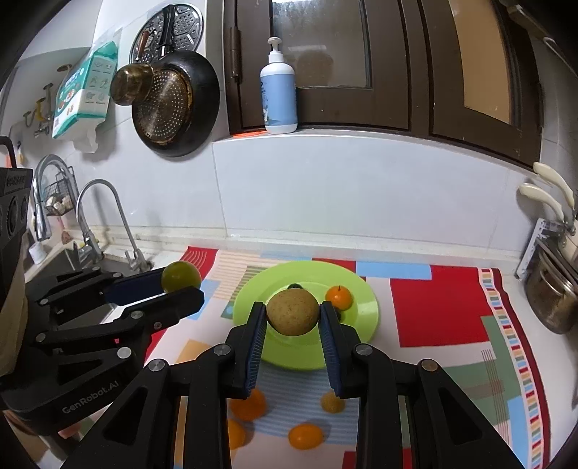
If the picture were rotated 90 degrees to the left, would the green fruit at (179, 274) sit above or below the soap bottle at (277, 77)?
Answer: Below.
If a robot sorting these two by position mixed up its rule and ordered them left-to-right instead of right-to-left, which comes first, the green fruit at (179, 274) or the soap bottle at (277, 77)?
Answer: The green fruit.
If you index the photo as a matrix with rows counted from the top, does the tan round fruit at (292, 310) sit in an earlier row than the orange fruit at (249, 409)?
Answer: Yes.
